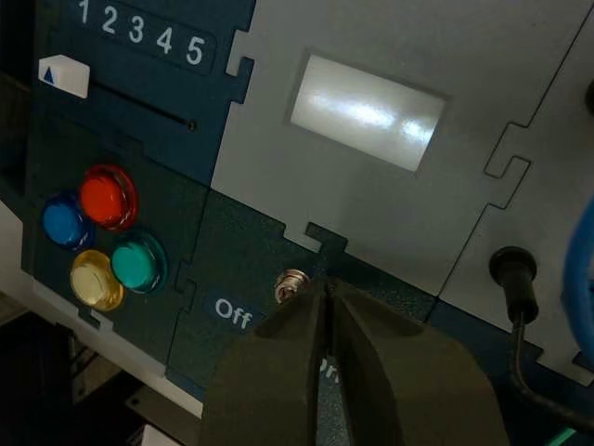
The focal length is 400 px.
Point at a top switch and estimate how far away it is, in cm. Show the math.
Location: (63, 72)
Edges: (59, 89), (71, 58)
Span in the image = √((71 - 59)² + (89 - 58)²) = 33 px
True span ≈ 1.4 cm
Distance = focal length · true span / span in the image = 400 · 1.4 / 33 = 17.0 cm
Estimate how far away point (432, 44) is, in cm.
12.1
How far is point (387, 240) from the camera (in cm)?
14.0
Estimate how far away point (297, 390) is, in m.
0.070
